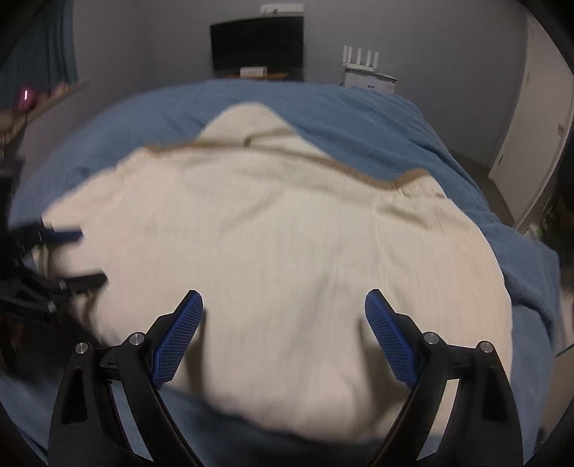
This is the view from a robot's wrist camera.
By my estimate, point (x=410, y=160) is 34.8 centimeters from the camera.
From the viewpoint of this photo, the blanket at (x=377, y=119) is 47.0 centimeters away.
In this image, point (x=347, y=150) is behind point (x=357, y=325) by roughly 23.8 centimeters.
The real-world distance between the blanket at (x=377, y=119) and the router at (x=358, y=66) is approximately 120.5 centimeters.
From where the picture was taken, the router at (x=358, y=66) is about 119.0 centimeters away.
Looking through the camera, point (x=230, y=379) is about 12.4 centimeters away.
Between point (x=457, y=121) and point (x=371, y=346), the lens is nearest to point (x=371, y=346).
